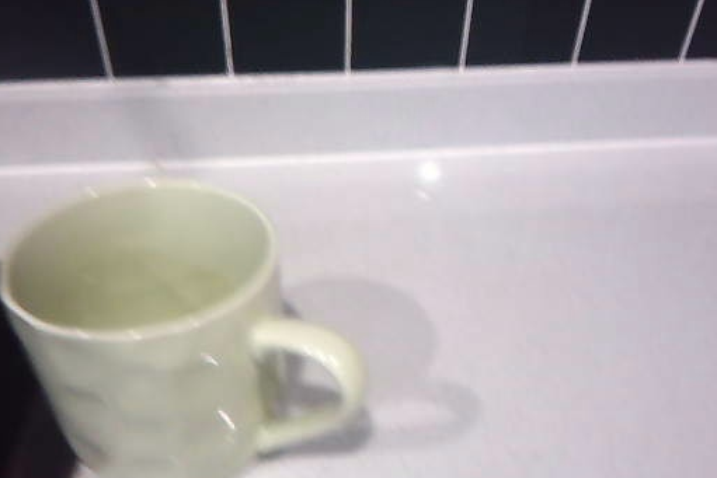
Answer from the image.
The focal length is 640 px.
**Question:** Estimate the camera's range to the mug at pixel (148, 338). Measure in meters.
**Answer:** approximately 0.180 m

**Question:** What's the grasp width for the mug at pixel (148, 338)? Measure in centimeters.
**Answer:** approximately 8.3 cm

